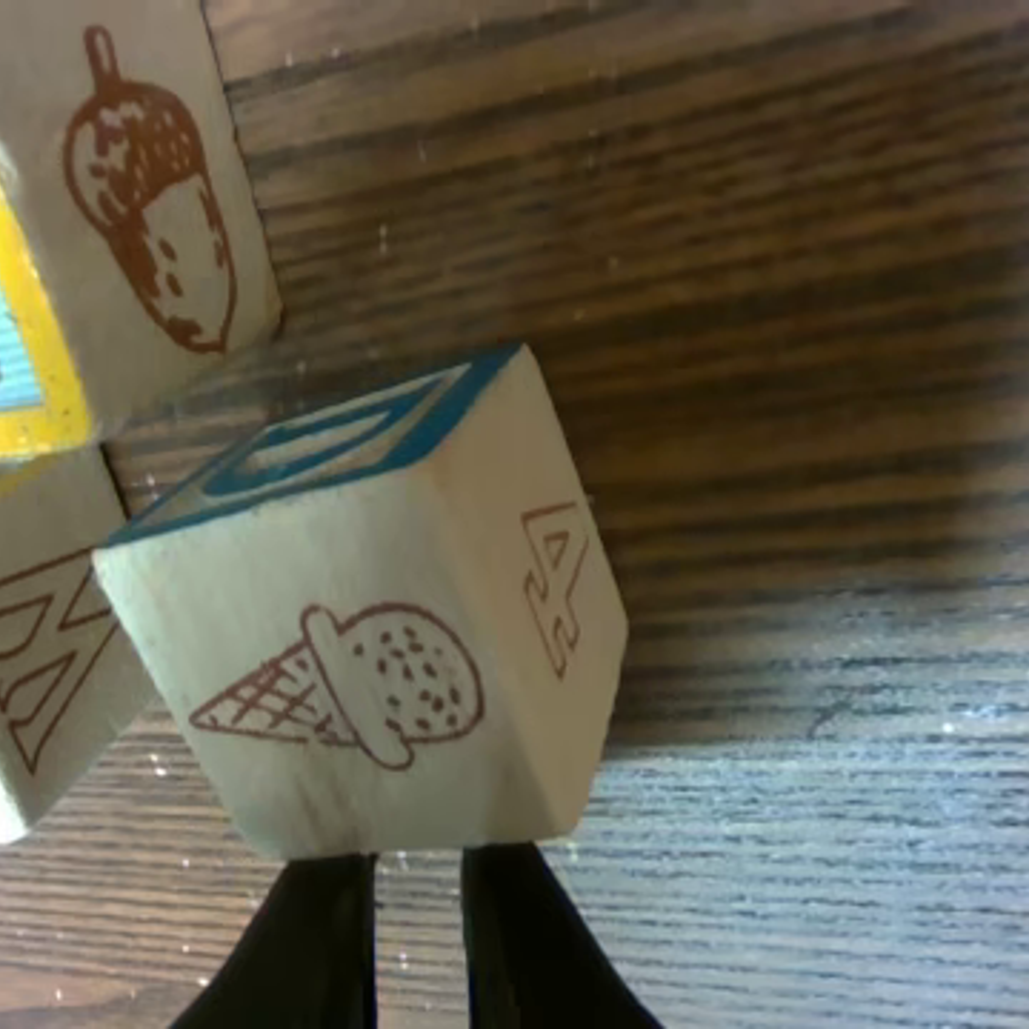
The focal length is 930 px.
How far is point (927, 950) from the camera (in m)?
0.099
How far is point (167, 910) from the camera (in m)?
0.136
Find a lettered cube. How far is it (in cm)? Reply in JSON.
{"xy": [367, 598], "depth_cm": 6.4}
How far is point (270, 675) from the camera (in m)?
0.069
